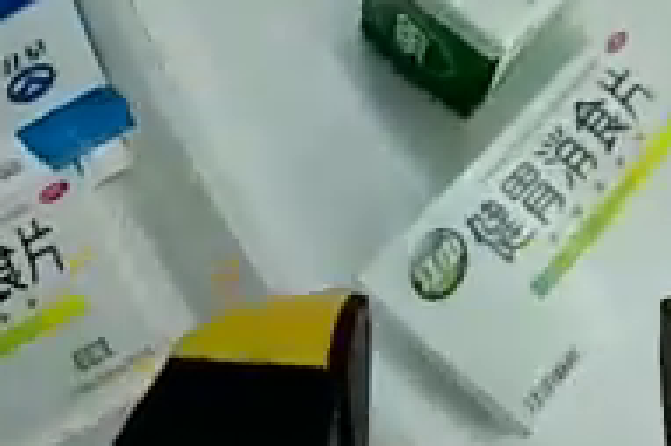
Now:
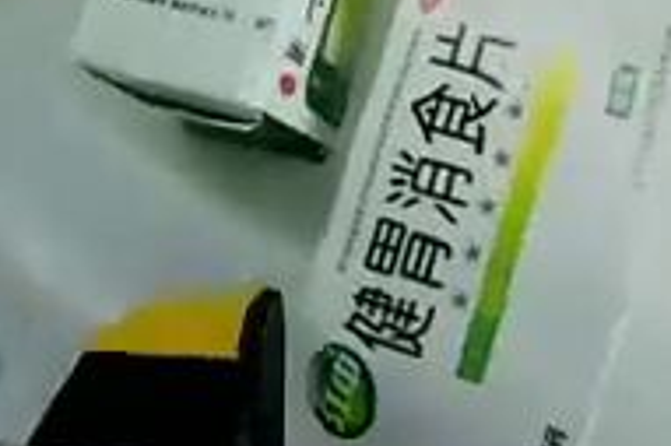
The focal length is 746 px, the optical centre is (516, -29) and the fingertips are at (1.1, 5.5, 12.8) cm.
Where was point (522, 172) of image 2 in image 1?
[628, 176]
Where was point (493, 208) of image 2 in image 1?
[602, 189]
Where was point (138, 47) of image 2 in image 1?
out of view
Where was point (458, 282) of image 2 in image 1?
[558, 225]
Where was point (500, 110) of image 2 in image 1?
[630, 132]
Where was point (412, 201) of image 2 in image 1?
[551, 161]
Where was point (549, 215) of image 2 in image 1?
[634, 211]
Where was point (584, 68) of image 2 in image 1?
out of view
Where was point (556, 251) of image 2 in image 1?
[630, 235]
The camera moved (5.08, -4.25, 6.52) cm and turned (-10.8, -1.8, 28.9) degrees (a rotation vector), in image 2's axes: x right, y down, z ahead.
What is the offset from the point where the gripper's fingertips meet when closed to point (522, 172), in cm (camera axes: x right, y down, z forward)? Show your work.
In image 1: (628, 176)
Lens distortion: small
With the camera's turn undone = (628, 176) rotated by (10.8, 1.8, -28.9) degrees = (698, -46)
Disparity in y = -46 - 172 = -218 px
Pixels from centre = -46 - (-29) = -17 px
Depth = (focal length * move down - pixels from centre * move ahead) / disparity = (746 * (-4.25) - (-17) * 6.52) / (-218) = (-3170.5 - (-110.84)) / (-218) = -3059.66 / (-218) = 14.0 cm
Right of the camera = (x - centre x) * depth / focal length = (522 - 516) * 14.0 / 746 = 0.1 cm
Down from the camera = (y - centre y) * depth / focal length = (172 - (-29)) * 14.0 / 746 = 3.8 cm
Offset = (right, down, depth) - fingertips = (0.1, 3.8, 14.0) - (1.1, 5.5, 12.8) = (-1.0, -1.7, 1.2) cm
Would the fingertips close on that exact spot? maybe
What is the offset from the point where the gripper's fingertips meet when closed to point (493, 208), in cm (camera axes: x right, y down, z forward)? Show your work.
In image 1: (602, 189)
Lens distortion: small
With the camera's turn undone = (602, 189) rotated by (10.8, 1.8, -28.9) degrees = (680, -23)
Disparity in y = -23 - 208 = -231 px
Pixels from centre = -23 - (-29) = 6 px
Depth = (focal length * move down - pixels from centre * move ahead) / disparity = (746 * (-4.25) - 6 * 6.52) / (-231) = (-3170.5 - 39.12) / (-231) = -3209.62 / (-231) = 13.9 cm
Right of the camera: about -0.4 cm
Down from the camera: about 4.6 cm
Offset = (right, down, depth) - fingertips = (-0.4, 4.6, 13.9) - (1.1, 5.5, 12.8) = (-1.5, -0.9, 1.1) cm
Would the fingertips close on that exact spot? maybe
